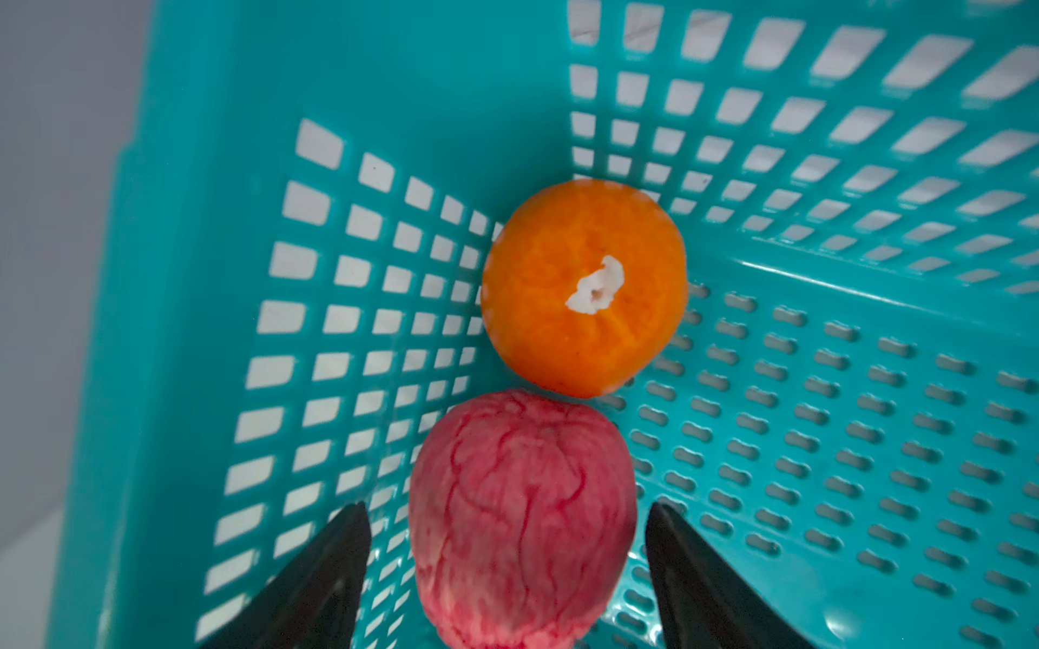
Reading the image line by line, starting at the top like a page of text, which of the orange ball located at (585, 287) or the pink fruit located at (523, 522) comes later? the pink fruit
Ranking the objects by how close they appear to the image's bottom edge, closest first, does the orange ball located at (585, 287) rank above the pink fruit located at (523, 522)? no
